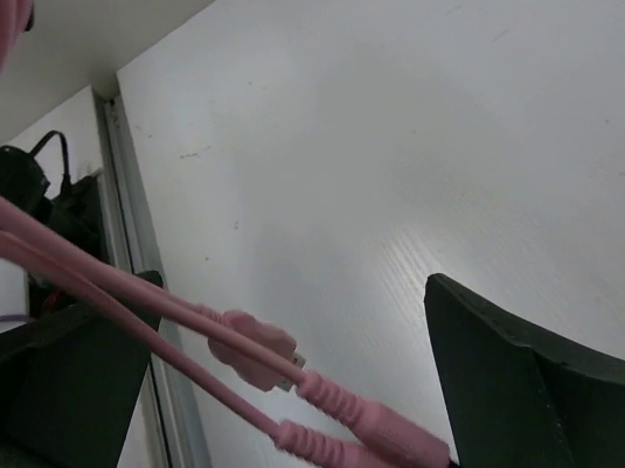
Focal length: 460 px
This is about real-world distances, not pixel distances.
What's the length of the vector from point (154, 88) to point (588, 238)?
52.8 cm
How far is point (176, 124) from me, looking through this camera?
53.9 cm
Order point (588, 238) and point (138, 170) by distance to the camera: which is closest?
point (588, 238)
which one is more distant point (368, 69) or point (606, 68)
point (368, 69)
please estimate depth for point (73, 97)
66.0 cm
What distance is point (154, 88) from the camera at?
59.8 cm
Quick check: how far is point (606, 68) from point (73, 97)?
66.1 cm
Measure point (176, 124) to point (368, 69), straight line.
23.6 cm
